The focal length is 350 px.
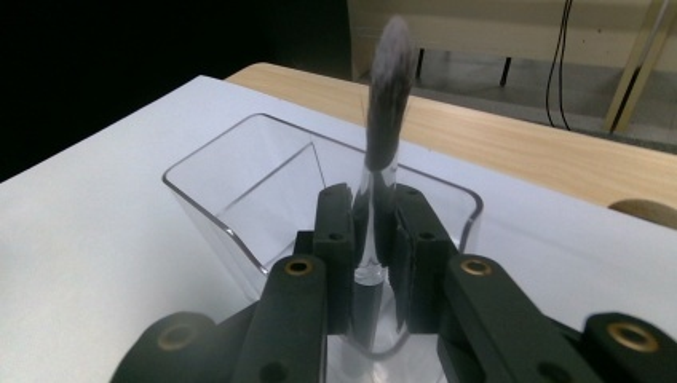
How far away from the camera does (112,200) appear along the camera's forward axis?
32.7 centimetres

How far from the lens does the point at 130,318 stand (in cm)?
22.6

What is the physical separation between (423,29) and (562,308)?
1410mm

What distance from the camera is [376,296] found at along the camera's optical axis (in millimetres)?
90

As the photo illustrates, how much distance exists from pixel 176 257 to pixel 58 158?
0.912ft

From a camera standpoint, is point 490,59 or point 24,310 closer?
point 24,310

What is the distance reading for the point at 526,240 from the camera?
211mm

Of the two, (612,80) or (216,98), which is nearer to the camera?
(216,98)

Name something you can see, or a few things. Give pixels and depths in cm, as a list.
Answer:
- makeup brush (382, 150): 8.0 cm

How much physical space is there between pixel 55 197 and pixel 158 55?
54.6 cm

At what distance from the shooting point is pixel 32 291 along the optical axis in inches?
10.24

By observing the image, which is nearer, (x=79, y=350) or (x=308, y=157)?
(x=308, y=157)

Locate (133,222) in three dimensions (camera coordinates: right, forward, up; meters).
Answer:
(-0.176, 0.297, -0.027)

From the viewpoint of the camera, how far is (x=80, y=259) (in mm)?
276

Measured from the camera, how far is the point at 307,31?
108.6 cm

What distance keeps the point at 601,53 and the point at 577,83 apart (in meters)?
0.412

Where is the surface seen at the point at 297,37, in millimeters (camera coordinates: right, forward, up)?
(-123, 1067, 473)

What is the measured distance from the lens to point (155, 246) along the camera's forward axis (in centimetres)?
27.0
